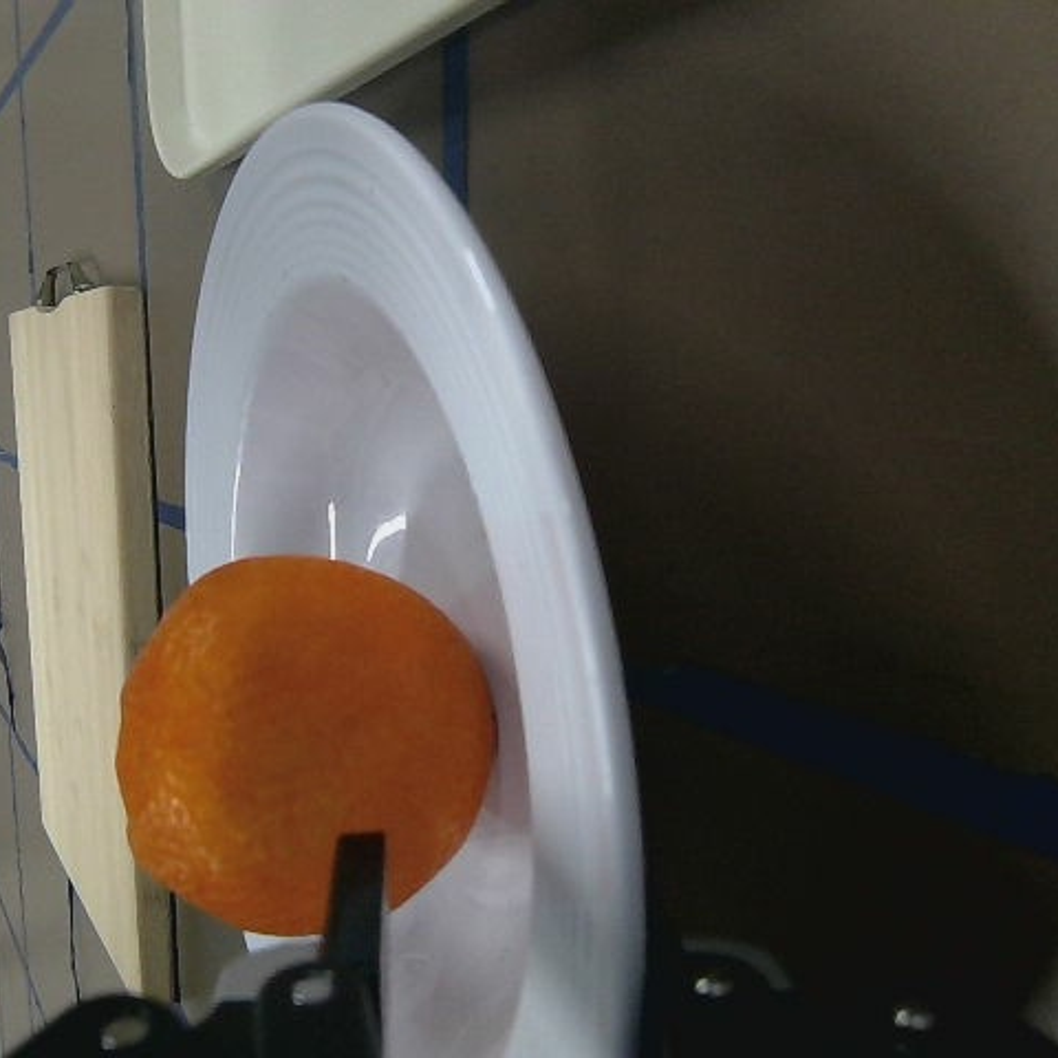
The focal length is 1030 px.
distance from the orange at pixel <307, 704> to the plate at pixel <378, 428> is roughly 8 centimetres
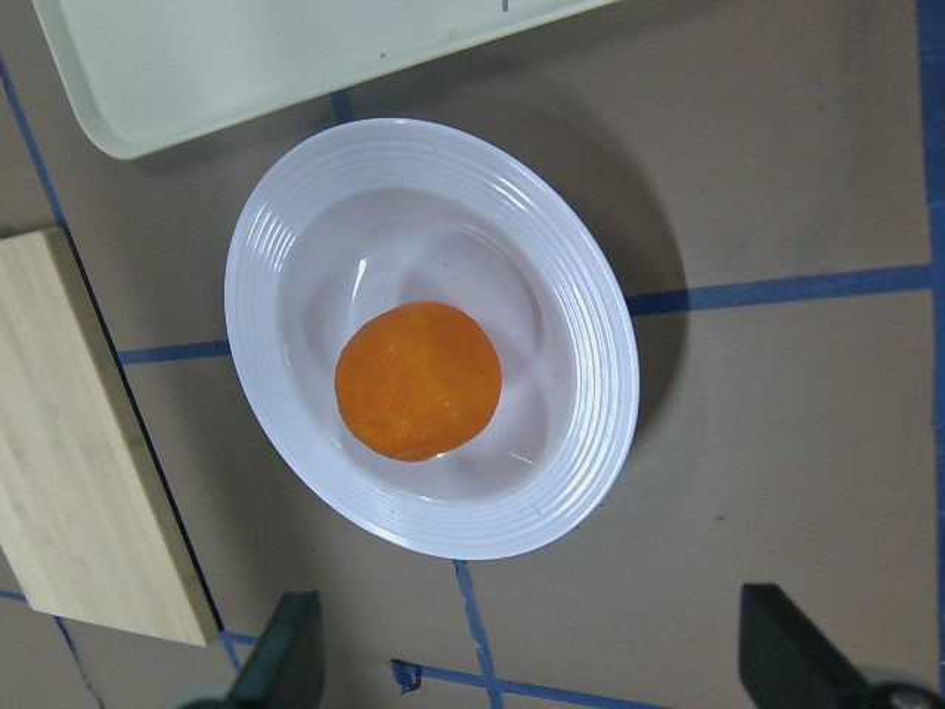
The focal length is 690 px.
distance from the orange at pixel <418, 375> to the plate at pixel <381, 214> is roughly 8 centimetres
